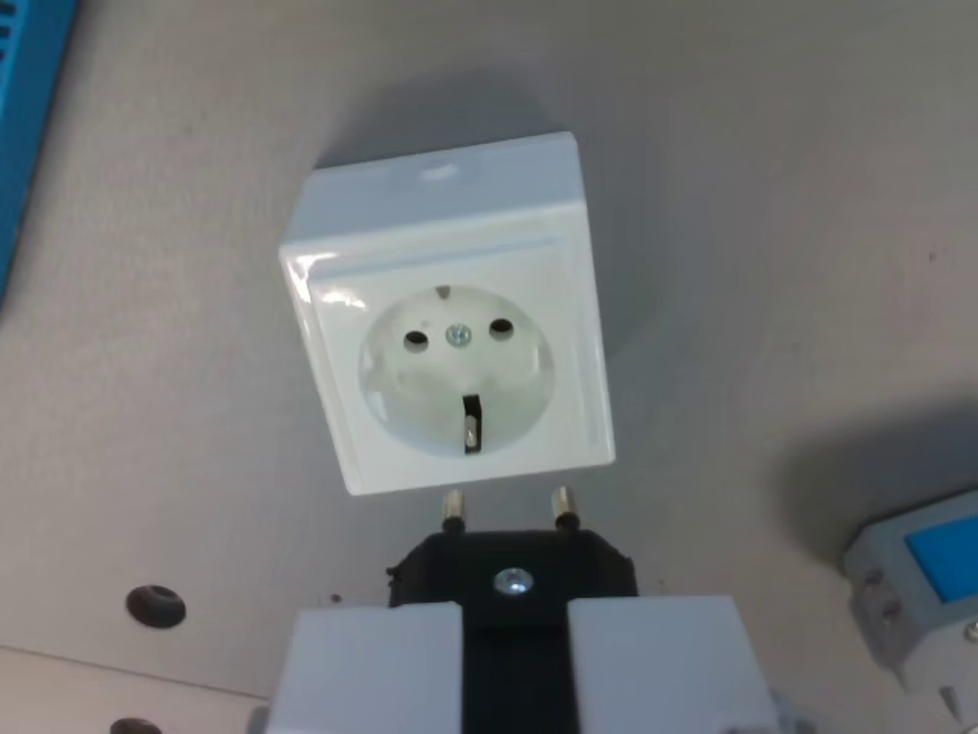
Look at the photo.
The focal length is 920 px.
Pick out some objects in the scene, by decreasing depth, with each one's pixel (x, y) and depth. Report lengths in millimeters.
1. gray connector housing: [908, 627], 239 mm
2. white power socket: [445, 302], 197 mm
3. blue plastic crate: [34, 34], 184 mm

